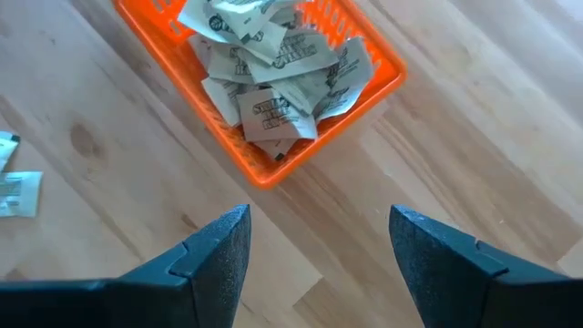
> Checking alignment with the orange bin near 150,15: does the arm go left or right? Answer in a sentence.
To center on the orange bin near 150,15, the arm must translate left.
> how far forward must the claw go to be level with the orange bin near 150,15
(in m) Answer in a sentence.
Depth-wise, along the approach, the orange bin near 150,15 lies in front of the fingers by 0.124 m.
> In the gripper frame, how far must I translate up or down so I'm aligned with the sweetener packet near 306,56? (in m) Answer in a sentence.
The gripper's vertical error to the sweetener packet near 306,56, expressed in its own frame, is 0.054 m up.
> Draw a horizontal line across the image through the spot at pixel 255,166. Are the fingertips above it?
No.
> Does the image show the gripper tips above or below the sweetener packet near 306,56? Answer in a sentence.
The gripper tips appear below the sweetener packet near 306,56 in the image.
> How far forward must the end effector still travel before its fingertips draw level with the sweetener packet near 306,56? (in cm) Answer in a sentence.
Only counting the approach direction, the sweetener packet near 306,56 is forward of the fingertip plane by 11.7 cm.
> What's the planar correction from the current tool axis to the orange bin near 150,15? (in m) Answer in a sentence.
In the gripper's own frame, pointing the fingers straight at the orange bin near 150,15 calls for a shift of 0.108 m left and 0.081 m up.
